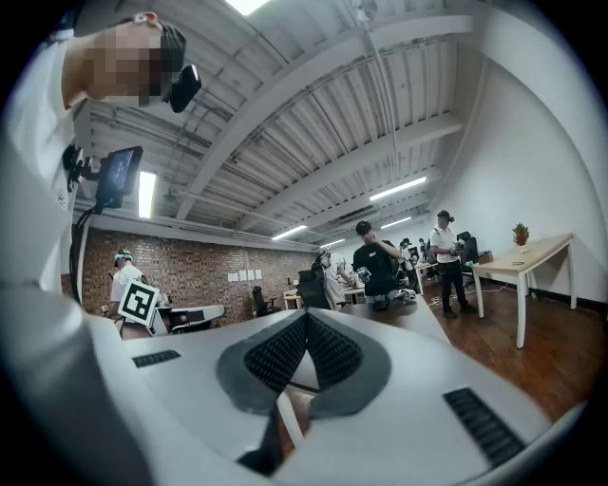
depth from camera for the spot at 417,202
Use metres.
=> 3.96 metres
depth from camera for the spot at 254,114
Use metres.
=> 1.05 metres
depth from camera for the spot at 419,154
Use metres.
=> 2.23 metres
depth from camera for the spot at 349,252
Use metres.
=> 5.29 metres
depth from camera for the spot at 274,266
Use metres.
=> 4.98 metres
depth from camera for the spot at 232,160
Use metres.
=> 1.88 metres
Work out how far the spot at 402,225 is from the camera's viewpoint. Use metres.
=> 4.64 metres
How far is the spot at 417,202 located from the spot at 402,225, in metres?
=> 1.00 metres
